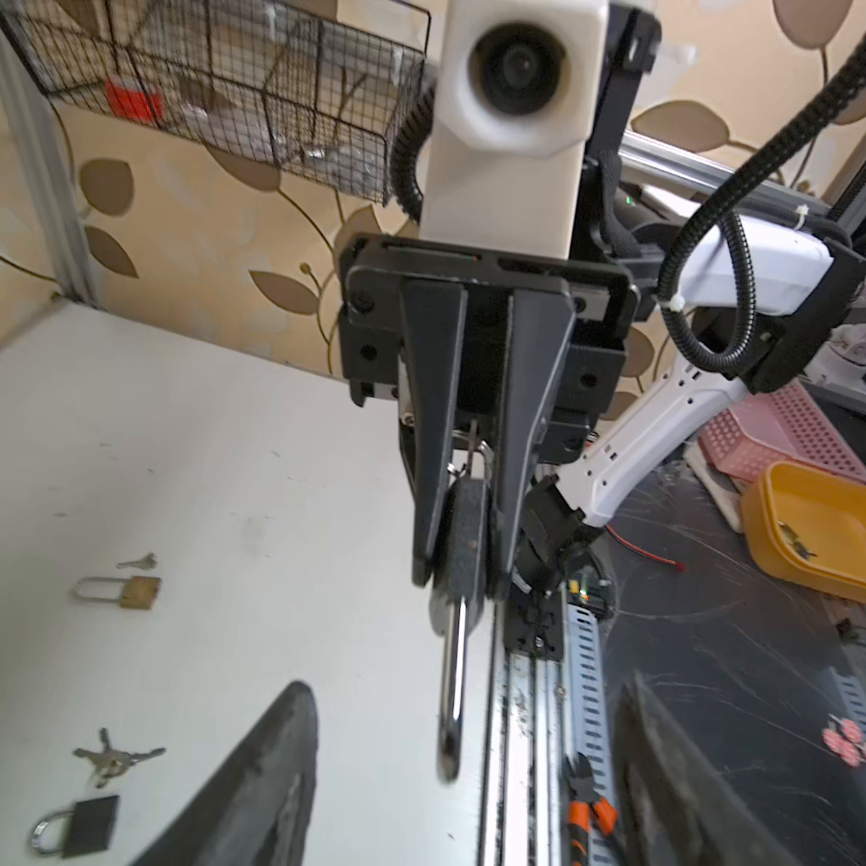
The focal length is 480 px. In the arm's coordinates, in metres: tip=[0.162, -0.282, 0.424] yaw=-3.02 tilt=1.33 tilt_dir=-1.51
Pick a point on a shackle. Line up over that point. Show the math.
Shackle: at (454, 690)
Spot straight below the gripper: (458, 722)
Error right in the image ~ -0.001 m
Error up in the image ~ 0.005 m
Image right, in the arm's axes = (cos(yaw), sin(yaw)) = (cos(-3.02), sin(-3.02)) = (-0.993, -0.121)
Image up, in the arm's axes = (-sin(yaw), cos(yaw)) = (0.121, -0.993)
Move = error right * image right + error up * image up = -0.001 * (-0.993, -0.121) + 0.005 * (0.121, -0.993) = (0.002, -0.005) m
Target = tip + move = (0.162, -0.282) + (0.002, -0.005) = (0.164, -0.287) m
Distance to move = sqrt(0.002**2 + (-0.005)**2) = 0.005 m
Lined up already (within 0.02 m)? 0.005 < 0.02, so yes
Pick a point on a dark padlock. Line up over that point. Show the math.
Dark padlock: at (466, 526)
Spot straight below the gripper: (458, 722)
Error right in the image ~ -0.001 m
Error up in the image ~ 0.034 m
Image right, in the arm's axes = (cos(yaw), sin(yaw)) = (cos(-3.02), sin(-3.02)) = (-0.993, -0.121)
Image up, in the arm's axes = (-sin(yaw), cos(yaw)) = (0.121, -0.993)
Move = error right * image right + error up * image up = -0.001 * (-0.993, -0.121) + 0.034 * (0.121, -0.993) = (0.005, -0.034) m
Target = tip + move = (0.162, -0.282) + (0.005, -0.034) = (0.167, -0.316) m
Distance to move = sqrt(0.005**2 + (-0.034)**2) = 0.034 m
Lined up already (within 0.02 m)? 0.034 >= 0.02, so no
